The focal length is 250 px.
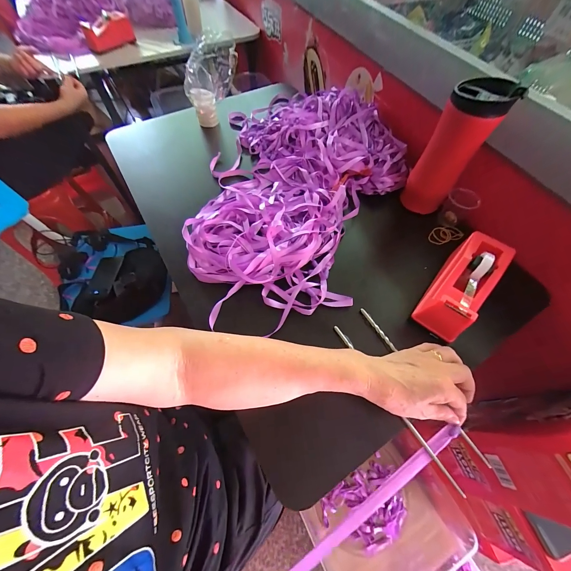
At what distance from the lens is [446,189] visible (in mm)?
430

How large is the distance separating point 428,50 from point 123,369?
1070 mm

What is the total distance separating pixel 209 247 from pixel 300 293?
166mm

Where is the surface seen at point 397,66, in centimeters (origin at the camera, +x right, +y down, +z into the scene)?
(34.4, -67.2, 77.1)

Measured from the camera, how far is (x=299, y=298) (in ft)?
1.257

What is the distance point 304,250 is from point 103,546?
35.3 centimetres

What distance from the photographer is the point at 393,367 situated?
0.286 metres

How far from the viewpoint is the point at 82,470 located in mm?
189

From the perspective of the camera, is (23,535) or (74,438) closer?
(23,535)

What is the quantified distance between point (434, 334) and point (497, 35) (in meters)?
1.363

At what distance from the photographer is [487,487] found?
0.435m

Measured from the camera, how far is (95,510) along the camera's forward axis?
0.189m

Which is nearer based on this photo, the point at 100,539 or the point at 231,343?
the point at 100,539

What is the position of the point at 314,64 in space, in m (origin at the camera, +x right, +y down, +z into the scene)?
(0.092, -0.698, 0.794)

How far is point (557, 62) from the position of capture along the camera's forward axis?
59.5 centimetres

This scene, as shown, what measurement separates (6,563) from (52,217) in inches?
50.39

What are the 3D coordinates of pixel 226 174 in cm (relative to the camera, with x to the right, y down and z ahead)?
(-12.2, -22.8, 51.7)

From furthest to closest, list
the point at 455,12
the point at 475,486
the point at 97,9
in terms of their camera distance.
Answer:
the point at 455,12 → the point at 97,9 → the point at 475,486

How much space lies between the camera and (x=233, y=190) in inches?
19.06

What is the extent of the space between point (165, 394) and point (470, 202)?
20.71 inches

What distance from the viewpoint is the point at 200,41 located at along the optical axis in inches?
18.77

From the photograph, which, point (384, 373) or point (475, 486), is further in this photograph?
point (475, 486)

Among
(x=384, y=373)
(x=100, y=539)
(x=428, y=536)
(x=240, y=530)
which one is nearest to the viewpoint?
(x=100, y=539)
